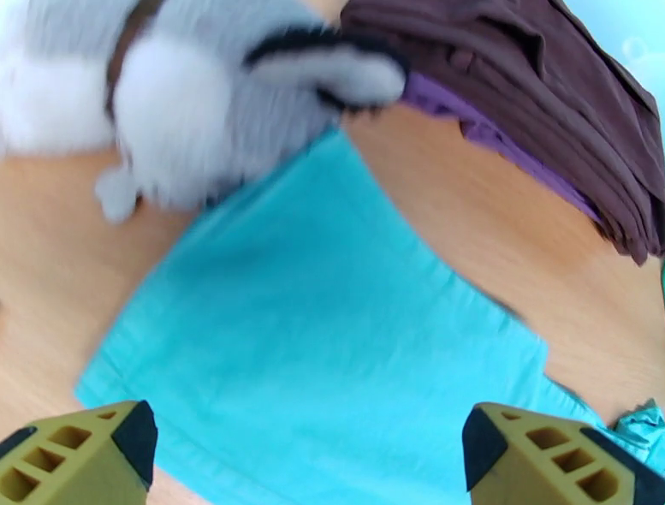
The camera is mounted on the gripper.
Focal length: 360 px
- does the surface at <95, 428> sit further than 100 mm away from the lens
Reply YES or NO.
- NO
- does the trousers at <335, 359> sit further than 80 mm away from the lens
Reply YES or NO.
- YES
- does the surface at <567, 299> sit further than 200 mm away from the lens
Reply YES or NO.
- YES
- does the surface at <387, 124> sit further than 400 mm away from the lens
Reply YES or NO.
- NO
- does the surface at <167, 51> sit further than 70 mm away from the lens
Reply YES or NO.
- YES
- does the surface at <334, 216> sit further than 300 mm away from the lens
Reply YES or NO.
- NO
